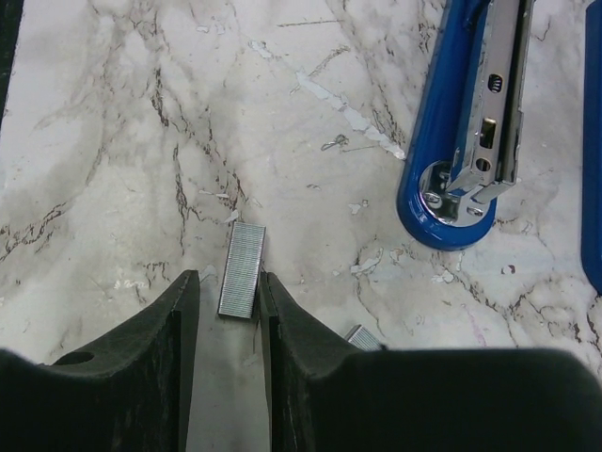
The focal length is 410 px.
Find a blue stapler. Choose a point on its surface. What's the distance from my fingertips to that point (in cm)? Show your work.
Where the fingertips would meet: at (231, 280), depth ≈ 14.9 cm
Blue stapler: at (461, 167), depth ≈ 14.4 cm
Forward = object depth - fingertip depth = 14.4 - 14.9 = -0.5 cm
Right of the fingertips ≈ 8.2 cm
Down from the fingertips ≈ -4.1 cm
Total distance = sqrt(forward^2 + right^2 + down^2) = sqrt((-0.5)^2 + 8.2^2 + (-4.1)^2) = 9.2 cm
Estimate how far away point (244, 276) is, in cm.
15.2
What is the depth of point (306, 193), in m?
0.167
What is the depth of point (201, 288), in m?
0.154
